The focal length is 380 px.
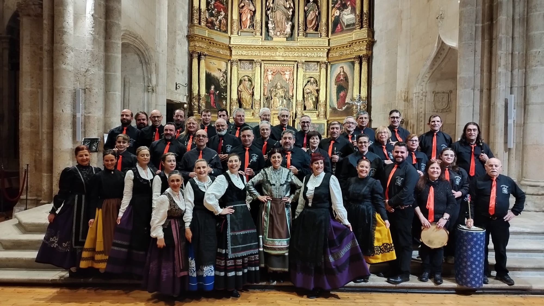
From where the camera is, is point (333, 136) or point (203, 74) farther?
point (203, 74)

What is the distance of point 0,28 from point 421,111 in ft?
34.5

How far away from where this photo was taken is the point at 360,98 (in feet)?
41.5

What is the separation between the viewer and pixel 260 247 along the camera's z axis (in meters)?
4.39

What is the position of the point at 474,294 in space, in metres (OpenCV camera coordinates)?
(2.40, 1.69, 4.49)

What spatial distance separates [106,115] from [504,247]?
6.48 meters

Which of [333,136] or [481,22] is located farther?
[481,22]

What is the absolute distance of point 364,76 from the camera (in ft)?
41.4

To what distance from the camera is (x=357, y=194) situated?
4.47 metres

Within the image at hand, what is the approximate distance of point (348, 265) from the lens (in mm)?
4309

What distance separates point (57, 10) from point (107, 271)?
4611 mm

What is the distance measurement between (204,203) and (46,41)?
461cm

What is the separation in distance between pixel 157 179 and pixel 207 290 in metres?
1.38

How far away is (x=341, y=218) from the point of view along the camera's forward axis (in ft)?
14.0

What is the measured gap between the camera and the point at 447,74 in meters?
9.23

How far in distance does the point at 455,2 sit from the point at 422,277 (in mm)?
6240

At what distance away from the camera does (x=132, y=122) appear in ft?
32.1

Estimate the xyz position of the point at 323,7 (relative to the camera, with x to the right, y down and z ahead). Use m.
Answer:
(1.85, -5.20, 13.49)

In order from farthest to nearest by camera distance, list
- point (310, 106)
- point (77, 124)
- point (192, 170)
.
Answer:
point (310, 106), point (77, 124), point (192, 170)

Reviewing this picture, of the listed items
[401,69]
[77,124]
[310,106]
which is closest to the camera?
[77,124]

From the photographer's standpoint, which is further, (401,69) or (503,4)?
(401,69)

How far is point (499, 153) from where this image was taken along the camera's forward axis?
6.75 metres

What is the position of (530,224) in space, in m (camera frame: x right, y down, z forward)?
(3.88, 1.07, 5.68)
